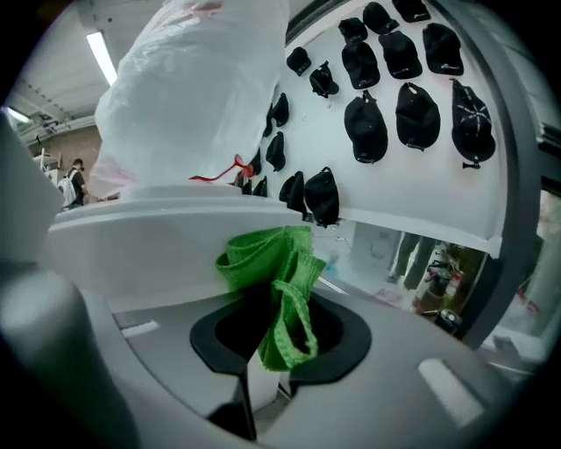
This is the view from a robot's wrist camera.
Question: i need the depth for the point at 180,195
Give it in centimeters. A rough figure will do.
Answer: Approximately 11 cm.

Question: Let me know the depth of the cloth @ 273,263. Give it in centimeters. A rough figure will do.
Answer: 10 cm or so.

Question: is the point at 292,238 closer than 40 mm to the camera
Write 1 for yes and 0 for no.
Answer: 0

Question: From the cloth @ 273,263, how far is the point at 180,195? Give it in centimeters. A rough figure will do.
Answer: 12 cm

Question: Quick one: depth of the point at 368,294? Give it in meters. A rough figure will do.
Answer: Its depth is about 0.52 m.

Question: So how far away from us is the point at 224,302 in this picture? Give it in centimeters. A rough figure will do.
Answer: 7 cm from the camera.

